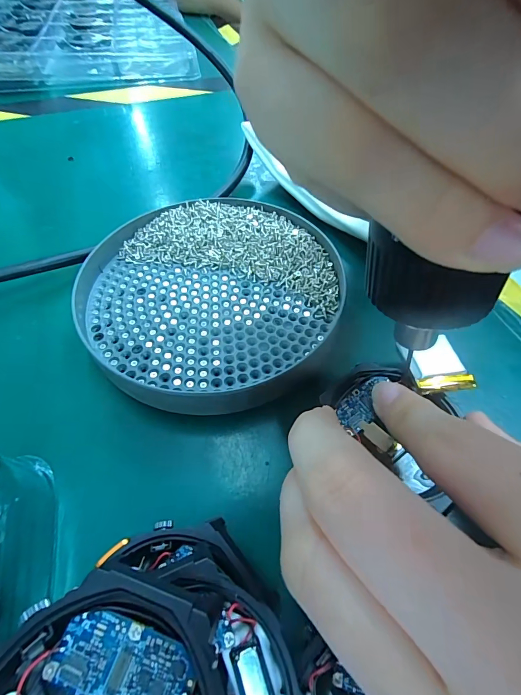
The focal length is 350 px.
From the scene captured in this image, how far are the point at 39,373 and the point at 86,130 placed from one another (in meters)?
0.27

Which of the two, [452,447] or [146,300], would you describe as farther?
[146,300]

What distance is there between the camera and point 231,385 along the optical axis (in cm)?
13.3

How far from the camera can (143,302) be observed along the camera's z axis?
15.5cm

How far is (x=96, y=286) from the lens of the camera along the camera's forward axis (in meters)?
0.16

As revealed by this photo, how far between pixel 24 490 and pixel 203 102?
0.34m

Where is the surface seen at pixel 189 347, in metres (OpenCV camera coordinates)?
(-0.029, -0.001, 0.141)

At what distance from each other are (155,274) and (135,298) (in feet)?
0.05

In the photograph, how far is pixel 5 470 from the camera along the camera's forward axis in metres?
0.12

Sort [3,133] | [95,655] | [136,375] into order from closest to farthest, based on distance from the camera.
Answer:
[95,655] → [136,375] → [3,133]

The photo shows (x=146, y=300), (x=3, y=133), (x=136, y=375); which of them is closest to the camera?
(x=136, y=375)

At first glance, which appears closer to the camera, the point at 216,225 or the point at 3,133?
the point at 216,225

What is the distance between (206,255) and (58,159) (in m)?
0.26

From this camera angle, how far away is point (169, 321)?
5.86 inches

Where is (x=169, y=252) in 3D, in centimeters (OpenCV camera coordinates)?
(-4.5, -4.7, 16.9)

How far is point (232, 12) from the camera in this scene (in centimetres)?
46.6

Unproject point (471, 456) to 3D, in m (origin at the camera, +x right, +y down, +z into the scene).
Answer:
(0.044, 0.023, 0.076)

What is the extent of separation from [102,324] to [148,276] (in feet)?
0.11

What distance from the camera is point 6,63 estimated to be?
0.30 metres

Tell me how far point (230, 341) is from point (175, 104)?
28.6cm

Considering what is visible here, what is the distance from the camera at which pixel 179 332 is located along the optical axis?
146 mm

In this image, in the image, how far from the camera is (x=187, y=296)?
157 millimetres

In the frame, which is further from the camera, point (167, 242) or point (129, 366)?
point (167, 242)
